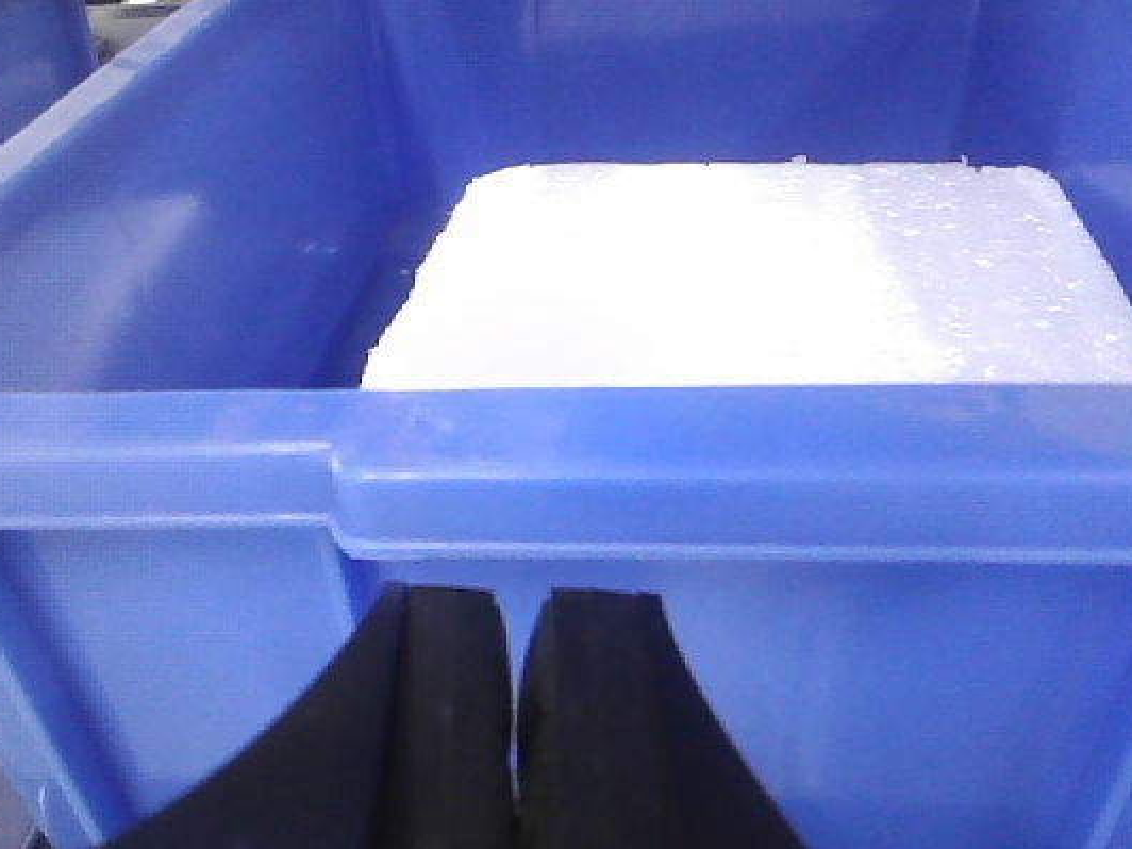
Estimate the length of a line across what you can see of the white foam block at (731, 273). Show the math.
Actual size ≈ 24.5 cm
Edges: (414, 276), (1110, 270)
Apparent size = sqrt((1110 - 414)^2 + (276 - 270)^2) = 696 px
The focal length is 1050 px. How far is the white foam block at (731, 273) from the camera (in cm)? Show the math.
Distance = focal length * actual size / apparent size = 1050 * 24.5 / 696 = 37.0 cm
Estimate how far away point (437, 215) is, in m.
0.597
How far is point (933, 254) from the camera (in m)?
0.382
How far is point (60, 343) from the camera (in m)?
0.250
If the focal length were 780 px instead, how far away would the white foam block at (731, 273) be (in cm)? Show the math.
Distance = focal length * actual size / apparent size = 780 * 24.5 / 696 = 27.5 cm
